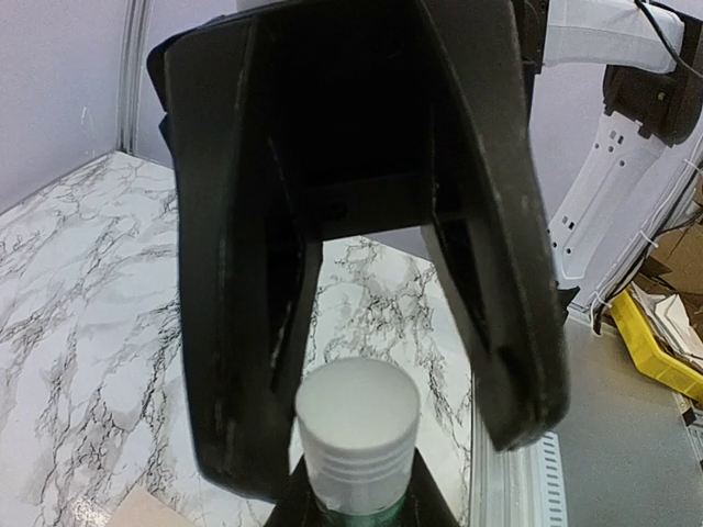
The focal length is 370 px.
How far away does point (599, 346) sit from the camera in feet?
1.861

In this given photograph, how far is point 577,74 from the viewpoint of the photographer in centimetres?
45.3

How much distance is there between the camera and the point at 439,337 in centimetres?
46.5

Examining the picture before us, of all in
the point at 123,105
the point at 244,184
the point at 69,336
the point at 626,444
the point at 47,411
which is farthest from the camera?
the point at 123,105

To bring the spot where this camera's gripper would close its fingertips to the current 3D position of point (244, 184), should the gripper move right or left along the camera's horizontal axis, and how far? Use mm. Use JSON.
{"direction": "left", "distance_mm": 18}

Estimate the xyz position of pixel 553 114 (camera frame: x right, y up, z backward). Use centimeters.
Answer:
(30.9, 24.8, -49.8)

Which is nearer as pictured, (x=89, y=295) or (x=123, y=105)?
(x=89, y=295)

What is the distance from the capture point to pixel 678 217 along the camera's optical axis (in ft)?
1.608

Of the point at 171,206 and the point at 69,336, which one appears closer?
the point at 69,336

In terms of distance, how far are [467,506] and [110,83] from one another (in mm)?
846

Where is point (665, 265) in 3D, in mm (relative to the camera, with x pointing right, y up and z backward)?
(1734, 34, -1605)

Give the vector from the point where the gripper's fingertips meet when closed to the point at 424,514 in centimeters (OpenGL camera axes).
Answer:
(1.2, 0.5, 3.1)

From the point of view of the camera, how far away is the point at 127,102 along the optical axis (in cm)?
58.8

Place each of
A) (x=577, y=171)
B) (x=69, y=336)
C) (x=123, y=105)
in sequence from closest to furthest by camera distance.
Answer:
1. (x=69, y=336)
2. (x=577, y=171)
3. (x=123, y=105)

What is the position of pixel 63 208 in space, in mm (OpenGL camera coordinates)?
(-442, 94, -429)

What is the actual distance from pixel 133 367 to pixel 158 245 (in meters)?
0.193

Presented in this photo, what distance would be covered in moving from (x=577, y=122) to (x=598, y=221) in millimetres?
275

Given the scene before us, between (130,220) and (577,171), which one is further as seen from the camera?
(577,171)

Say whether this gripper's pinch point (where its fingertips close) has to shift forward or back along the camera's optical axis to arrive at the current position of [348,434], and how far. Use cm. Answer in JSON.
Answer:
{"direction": "back", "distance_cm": 4.5}

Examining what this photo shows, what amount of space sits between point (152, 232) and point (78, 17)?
39.9 centimetres

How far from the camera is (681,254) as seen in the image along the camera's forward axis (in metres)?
1.551

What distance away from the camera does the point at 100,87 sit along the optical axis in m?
0.511

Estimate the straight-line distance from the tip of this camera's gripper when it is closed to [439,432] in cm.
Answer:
29.5

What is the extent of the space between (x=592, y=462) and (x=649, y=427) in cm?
19.1

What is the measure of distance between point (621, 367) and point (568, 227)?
38.3cm

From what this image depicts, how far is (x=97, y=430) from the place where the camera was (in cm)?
24.2

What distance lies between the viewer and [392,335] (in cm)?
44.3
